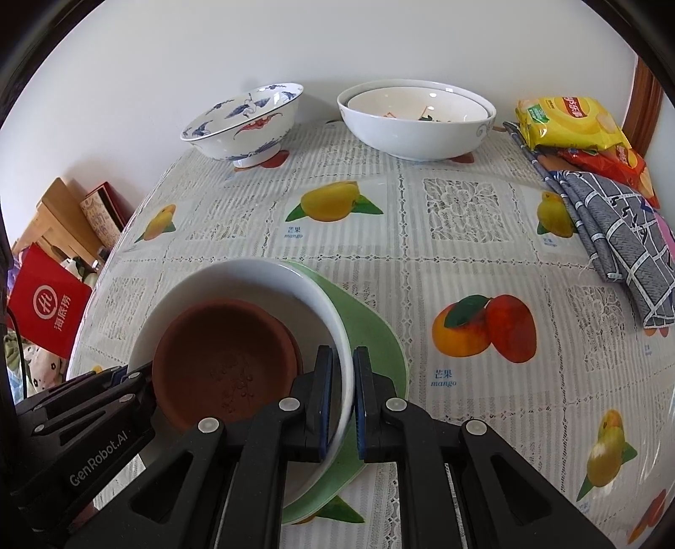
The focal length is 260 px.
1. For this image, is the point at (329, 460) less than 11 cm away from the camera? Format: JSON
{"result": true}
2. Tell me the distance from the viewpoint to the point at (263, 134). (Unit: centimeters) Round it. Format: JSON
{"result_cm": 26}
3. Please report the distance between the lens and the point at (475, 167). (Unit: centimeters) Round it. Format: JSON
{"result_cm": 26}
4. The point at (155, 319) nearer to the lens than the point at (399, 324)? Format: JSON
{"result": true}
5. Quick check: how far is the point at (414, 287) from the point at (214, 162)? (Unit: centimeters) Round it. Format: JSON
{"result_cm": 37}
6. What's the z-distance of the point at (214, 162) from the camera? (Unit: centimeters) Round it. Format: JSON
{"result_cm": 35}
